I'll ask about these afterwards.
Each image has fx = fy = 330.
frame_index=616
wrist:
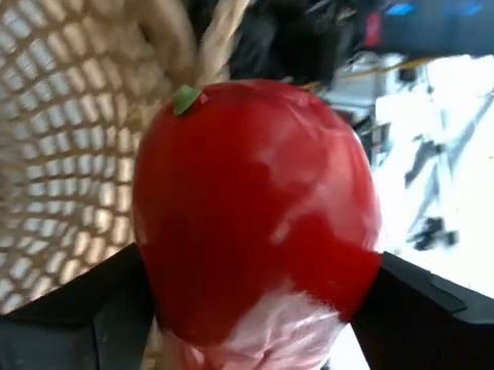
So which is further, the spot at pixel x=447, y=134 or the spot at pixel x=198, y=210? The spot at pixel x=447, y=134.
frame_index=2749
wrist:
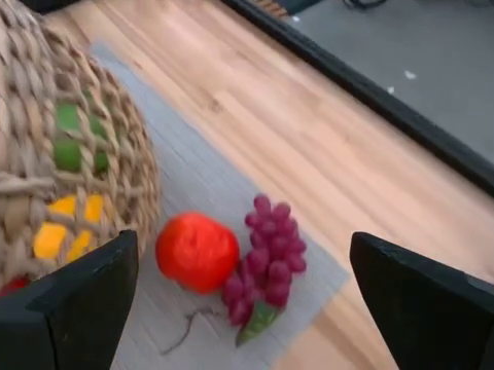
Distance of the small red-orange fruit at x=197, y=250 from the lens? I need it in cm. Around 27.6cm.
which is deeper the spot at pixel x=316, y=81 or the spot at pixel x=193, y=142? The spot at pixel x=316, y=81.
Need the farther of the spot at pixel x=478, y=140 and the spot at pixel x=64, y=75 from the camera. The spot at pixel x=478, y=140.
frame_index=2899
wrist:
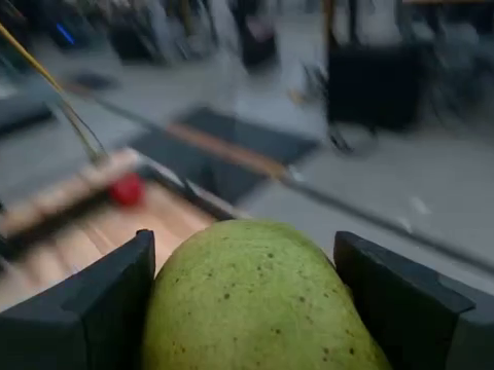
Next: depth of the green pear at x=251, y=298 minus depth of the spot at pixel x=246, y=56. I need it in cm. Around -381.8cm.
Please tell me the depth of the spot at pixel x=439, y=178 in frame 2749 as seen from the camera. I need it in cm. Around 42.6cm.
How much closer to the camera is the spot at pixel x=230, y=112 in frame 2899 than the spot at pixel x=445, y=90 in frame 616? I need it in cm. 134.5cm.
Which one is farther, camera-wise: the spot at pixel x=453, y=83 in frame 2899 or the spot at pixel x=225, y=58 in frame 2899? The spot at pixel x=225, y=58 in frame 2899.
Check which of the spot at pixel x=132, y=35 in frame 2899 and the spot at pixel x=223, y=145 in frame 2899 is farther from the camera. The spot at pixel x=132, y=35 in frame 2899.
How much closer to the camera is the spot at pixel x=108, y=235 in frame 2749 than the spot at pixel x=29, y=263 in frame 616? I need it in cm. 8.5cm.
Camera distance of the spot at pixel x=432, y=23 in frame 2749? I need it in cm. Around 208.7cm.
